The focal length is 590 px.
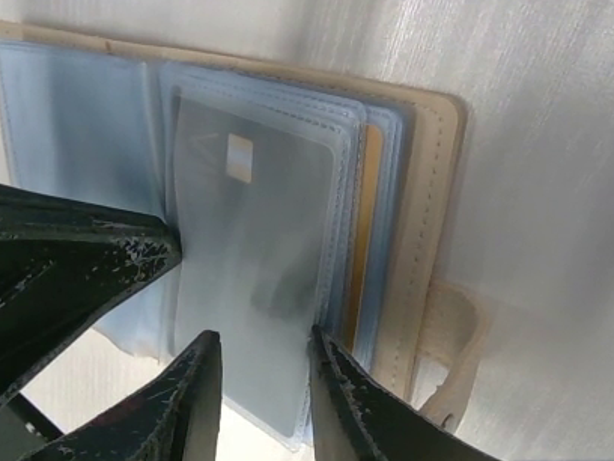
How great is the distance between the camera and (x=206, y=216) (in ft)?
0.534

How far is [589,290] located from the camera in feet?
0.390

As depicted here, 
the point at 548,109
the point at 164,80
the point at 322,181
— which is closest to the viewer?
the point at 548,109

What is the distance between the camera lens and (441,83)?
0.407 feet

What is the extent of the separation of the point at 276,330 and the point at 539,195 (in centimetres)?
7.5

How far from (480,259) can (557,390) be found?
3.3cm

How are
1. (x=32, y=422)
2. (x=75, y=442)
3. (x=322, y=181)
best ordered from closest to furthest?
(x=75, y=442)
(x=322, y=181)
(x=32, y=422)

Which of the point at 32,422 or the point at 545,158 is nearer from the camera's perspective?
the point at 545,158

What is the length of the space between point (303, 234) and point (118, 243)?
0.051 meters

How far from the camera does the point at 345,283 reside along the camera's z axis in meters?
0.142

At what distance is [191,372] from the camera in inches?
4.25

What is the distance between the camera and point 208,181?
0.519ft

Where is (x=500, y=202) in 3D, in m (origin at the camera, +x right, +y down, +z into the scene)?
(0.040, -0.006, 0.124)

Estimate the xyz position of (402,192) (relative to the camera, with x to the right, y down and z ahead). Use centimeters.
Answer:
(2.1, -0.8, 13.1)

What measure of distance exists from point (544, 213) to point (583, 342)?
0.093ft

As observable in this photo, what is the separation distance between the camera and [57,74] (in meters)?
0.183

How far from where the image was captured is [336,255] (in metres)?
0.140

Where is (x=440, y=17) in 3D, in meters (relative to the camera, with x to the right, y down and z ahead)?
(0.026, -0.042, 0.120)

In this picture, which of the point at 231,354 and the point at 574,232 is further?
the point at 231,354

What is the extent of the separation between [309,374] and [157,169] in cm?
7.4

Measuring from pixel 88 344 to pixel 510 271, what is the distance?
173mm

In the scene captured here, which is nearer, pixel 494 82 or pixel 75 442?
pixel 75 442

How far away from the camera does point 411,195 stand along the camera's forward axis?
131 mm
